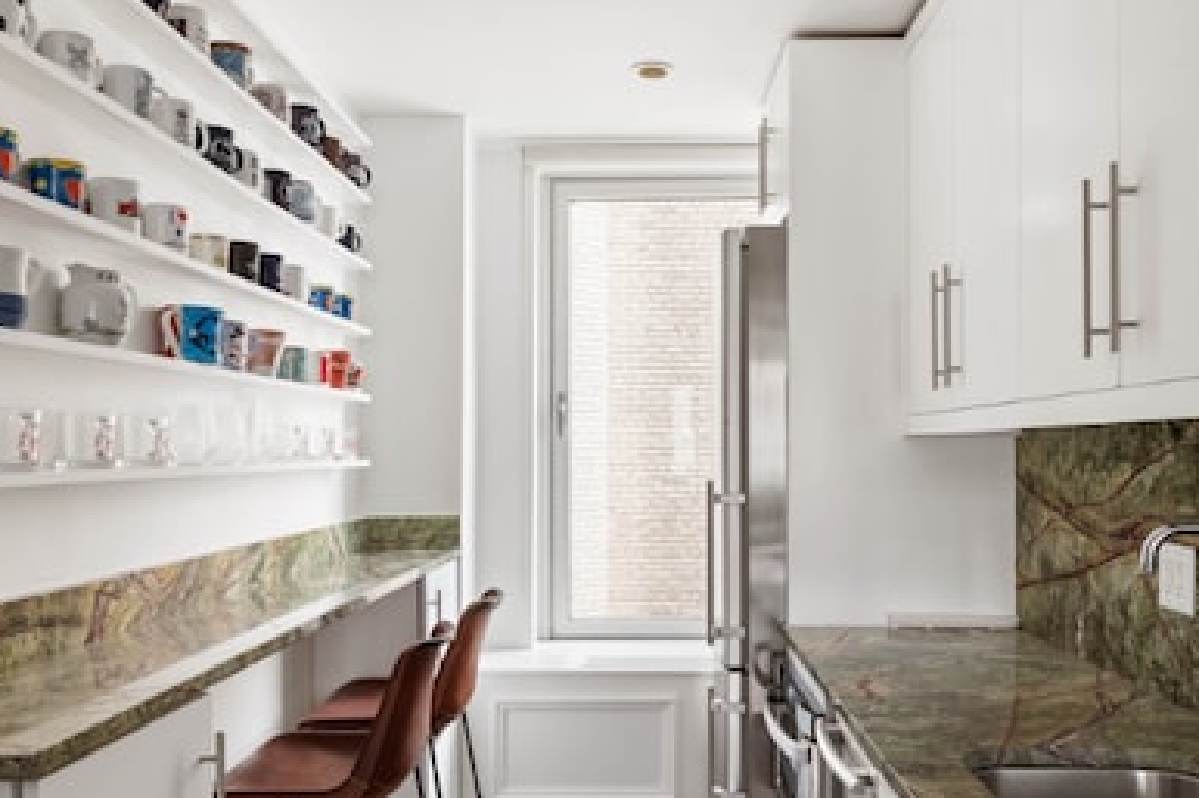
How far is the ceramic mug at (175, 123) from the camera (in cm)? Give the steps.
Edges: (150, 103), (202, 137)
Physical size ~ 12.1 cm
Size in pixels = sqrt((202 - 150)**2 + (137 - 103)**2) = 62 px
Focal length ~ 1180 px
Distance = focal length * physical size / size in pixels = 1180 * 12.1 / 62 = 230.3 cm
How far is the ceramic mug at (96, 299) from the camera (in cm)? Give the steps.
Edges: (96, 266), (96, 343)
Physical size ~ 12.6 cm
Size in pixels = 343 - 266 = 77 px
Distance = focal length * physical size / size in pixels = 1180 * 12.6 / 77 = 193.1 cm
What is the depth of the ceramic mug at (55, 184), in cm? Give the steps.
Edges: (26, 184), (86, 184)
Physical size ~ 9.5 cm
Size in pixels = 86 - 26 = 60 px
Distance = focal length * physical size / size in pixels = 1180 * 9.5 / 60 = 186.8 cm
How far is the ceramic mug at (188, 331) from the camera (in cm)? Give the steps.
Edges: (156, 333), (221, 333)
Physical size ~ 13.3 cm
Size in pixels = 221 - 156 = 65 px
Distance = focal length * physical size / size in pixels = 1180 * 13.3 / 65 = 241.4 cm
